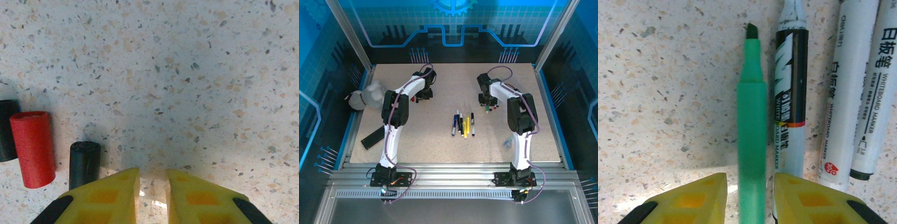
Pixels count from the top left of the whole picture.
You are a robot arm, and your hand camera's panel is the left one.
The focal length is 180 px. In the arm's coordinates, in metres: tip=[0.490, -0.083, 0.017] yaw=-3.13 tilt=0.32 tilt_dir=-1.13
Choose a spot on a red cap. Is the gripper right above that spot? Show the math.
Red cap: at (33, 149)
Where the gripper would land: (152, 175)
Offset right in the image ≈ -0.058 m
Offset up in the image ≈ 0.016 m
Image right, in the arm's axes = (cos(yaw), sin(yaw)) = (cos(-3.13), sin(-3.13)) = (-1.000, -0.012)
Image up, in the arm's axes = (-sin(yaw), cos(yaw)) = (0.012, -1.000)
Move = offset right × image right + offset up × image up = -0.058 × (-1.000, -0.012) + 0.016 × (0.012, -1.000) = (0.058, -0.015) m
Target = tip + move = (0.490, -0.083) + (0.058, -0.015) = (0.548, -0.098) m
Distance to move = √(0.058² + (-0.015)²) = 0.060 m
Lined up (within 0.02 m)? 0.060 ≥ 0.02, so no
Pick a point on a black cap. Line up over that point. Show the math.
Black cap: at (84, 163)
Where the gripper would land: (152, 175)
Offset right in the image ≈ -0.032 m
Offset up in the image ≈ 0.010 m
Image right, in the arm's axes = (cos(yaw), sin(yaw)) = (cos(-3.13), sin(-3.13)) = (-1.000, -0.012)
Image up, in the arm's axes = (-sin(yaw), cos(yaw)) = (0.012, -1.000)
Move = offset right × image right + offset up × image up = -0.032 × (-1.000, -0.012) + 0.010 × (0.012, -1.000) = (0.032, -0.010) m
Target = tip + move = (0.490, -0.083) + (0.032, -0.010) = (0.522, -0.093) m
Distance to move = √(0.032² + (-0.010)²) = 0.034 m
Lined up before moving (within 0.02 m)? 0.034 ≥ 0.02, so no
